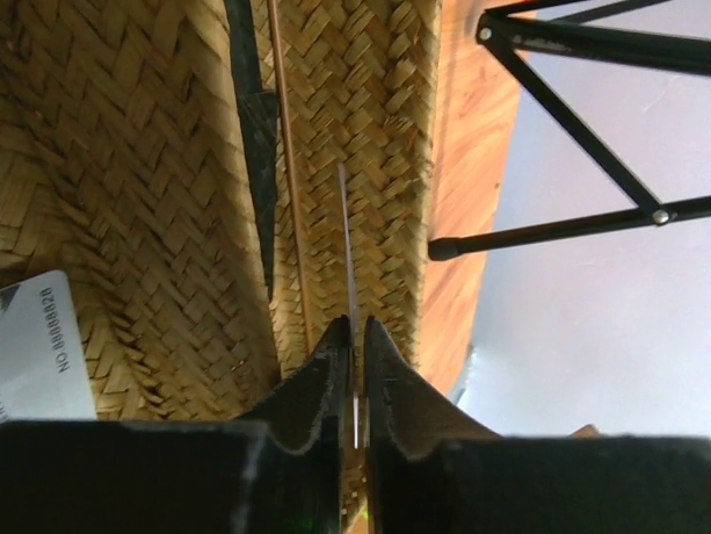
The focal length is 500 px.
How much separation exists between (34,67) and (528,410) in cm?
80.4

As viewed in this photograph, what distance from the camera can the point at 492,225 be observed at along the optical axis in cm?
64.0

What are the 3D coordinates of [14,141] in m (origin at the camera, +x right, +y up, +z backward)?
(-0.071, 0.026, -0.104)

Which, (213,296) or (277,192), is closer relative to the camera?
(213,296)

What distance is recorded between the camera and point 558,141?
1.803 ft

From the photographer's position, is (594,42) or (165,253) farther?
(594,42)

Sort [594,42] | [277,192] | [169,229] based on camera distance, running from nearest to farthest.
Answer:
[169,229]
[277,192]
[594,42]

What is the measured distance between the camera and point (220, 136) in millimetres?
80

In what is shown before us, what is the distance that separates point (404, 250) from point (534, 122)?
17.27 inches

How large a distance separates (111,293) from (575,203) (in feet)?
1.81

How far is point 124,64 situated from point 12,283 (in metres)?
0.06

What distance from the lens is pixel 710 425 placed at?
0.63 metres

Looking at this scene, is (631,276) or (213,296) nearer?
(213,296)

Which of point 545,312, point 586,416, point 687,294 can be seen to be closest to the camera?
point 687,294

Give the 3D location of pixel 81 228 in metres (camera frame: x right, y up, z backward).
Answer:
(-0.065, 0.009, -0.118)

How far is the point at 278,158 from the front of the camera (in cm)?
18.2

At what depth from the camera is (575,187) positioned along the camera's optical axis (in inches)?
22.28

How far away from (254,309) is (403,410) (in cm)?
3.7

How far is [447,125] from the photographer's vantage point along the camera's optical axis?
0.35 meters

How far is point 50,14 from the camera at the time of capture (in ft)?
0.27

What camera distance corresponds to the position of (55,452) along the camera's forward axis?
3.3 cm

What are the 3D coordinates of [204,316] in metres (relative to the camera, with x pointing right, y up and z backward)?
(-0.034, -0.011, -0.114)

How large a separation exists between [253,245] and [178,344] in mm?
52
